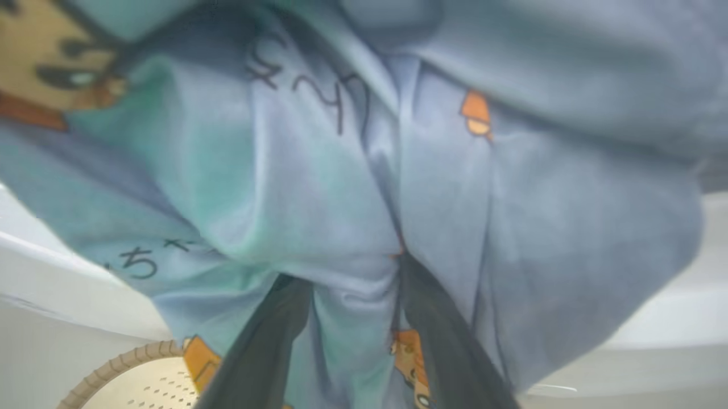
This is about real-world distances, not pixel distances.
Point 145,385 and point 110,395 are 0.8 in apart.
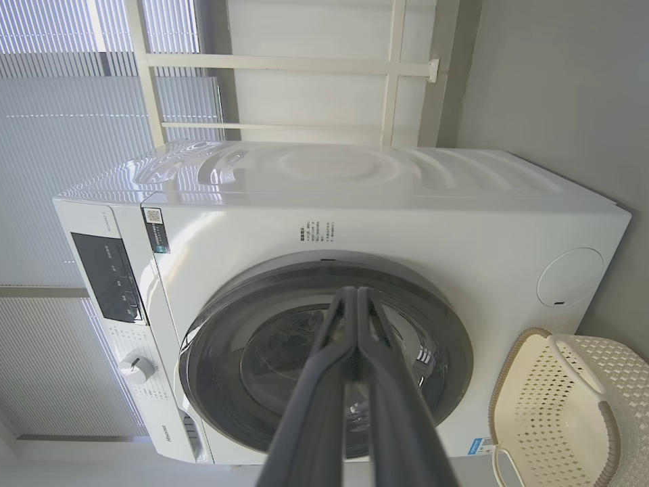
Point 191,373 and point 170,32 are 38.7 in apart.
